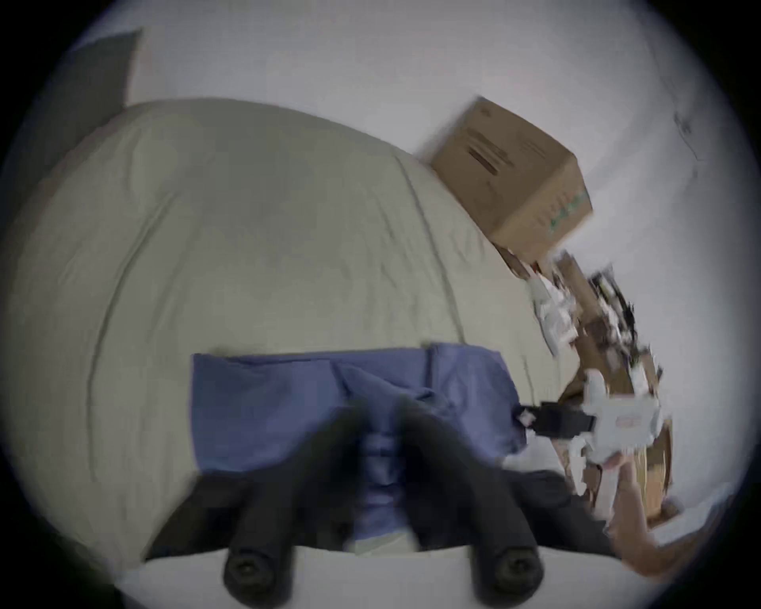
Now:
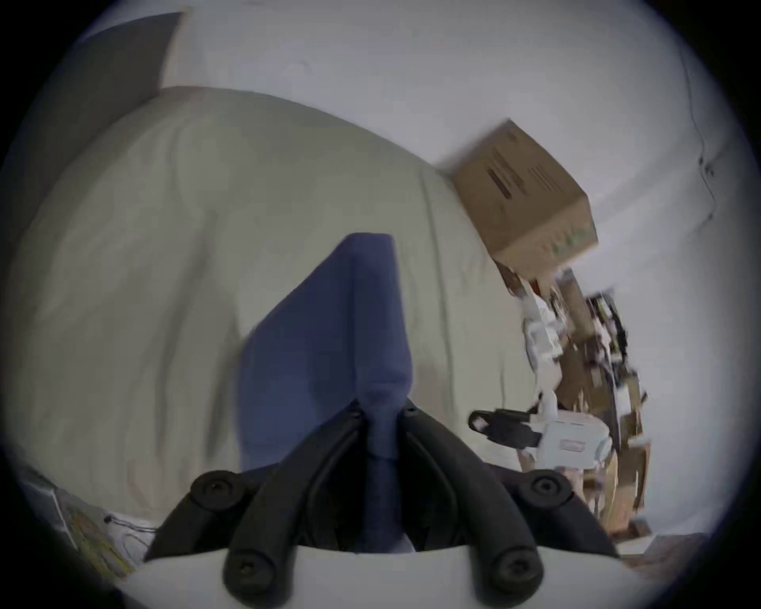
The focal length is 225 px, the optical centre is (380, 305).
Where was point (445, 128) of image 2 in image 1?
[419, 114]
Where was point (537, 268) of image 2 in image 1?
[536, 247]
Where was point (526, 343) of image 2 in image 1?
[542, 327]
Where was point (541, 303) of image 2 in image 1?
[547, 282]
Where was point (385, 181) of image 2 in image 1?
[359, 165]
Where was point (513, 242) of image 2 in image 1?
[507, 218]
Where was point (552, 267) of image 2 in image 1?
[551, 244]
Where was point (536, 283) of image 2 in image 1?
[537, 265]
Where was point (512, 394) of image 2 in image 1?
[539, 385]
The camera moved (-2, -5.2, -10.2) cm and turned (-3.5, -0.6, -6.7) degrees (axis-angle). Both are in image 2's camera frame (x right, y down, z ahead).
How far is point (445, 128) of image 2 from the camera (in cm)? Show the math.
In image 1: (419, 114)
Lens distortion: too large to triangulate
Depth ~ 82.9 cm
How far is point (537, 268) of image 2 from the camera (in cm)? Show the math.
In image 1: (536, 247)
Lens distortion: too large to triangulate
Depth ~ 99.7 cm
